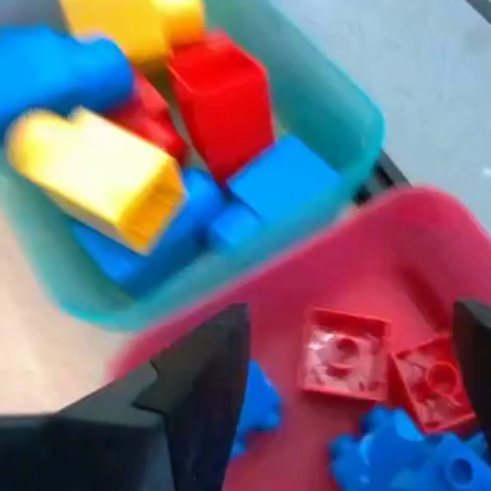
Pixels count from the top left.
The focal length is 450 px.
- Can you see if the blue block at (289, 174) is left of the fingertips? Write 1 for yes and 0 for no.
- 1
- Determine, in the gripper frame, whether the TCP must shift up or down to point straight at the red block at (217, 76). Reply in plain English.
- To aim directly at the red block at (217, 76), the end effector must shift, in its own frame, up.
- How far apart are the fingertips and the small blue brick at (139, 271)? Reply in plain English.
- I estimate 9.6 cm.
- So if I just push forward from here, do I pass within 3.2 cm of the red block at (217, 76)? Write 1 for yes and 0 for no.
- 0
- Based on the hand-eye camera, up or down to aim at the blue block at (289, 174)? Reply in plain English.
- I'd say up.
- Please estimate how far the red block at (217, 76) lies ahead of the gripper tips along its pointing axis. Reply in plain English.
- That'd be 8.7 cm.
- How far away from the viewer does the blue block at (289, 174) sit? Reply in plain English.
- The blue block at (289, 174) sits about 18.1 cm away.
